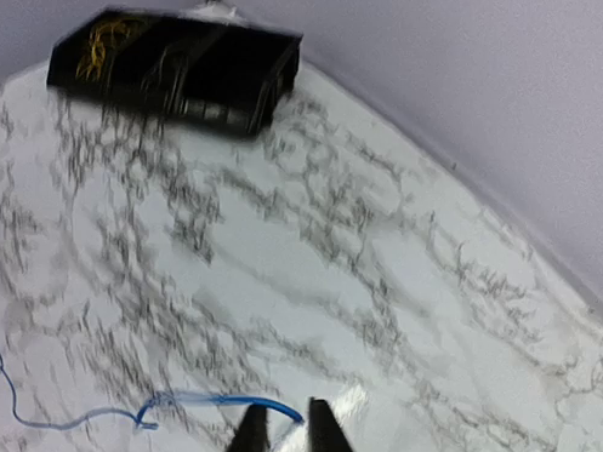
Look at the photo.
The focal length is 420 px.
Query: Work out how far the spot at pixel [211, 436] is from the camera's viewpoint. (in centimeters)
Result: 7.6 centimeters
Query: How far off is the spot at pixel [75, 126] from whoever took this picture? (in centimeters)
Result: 53.2 centimeters
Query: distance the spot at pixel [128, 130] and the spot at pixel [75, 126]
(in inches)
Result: 3.4 inches
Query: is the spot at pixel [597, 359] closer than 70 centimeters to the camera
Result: yes
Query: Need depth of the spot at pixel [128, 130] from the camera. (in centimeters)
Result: 53.3 centimeters
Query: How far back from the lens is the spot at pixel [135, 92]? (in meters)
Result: 0.517 meters
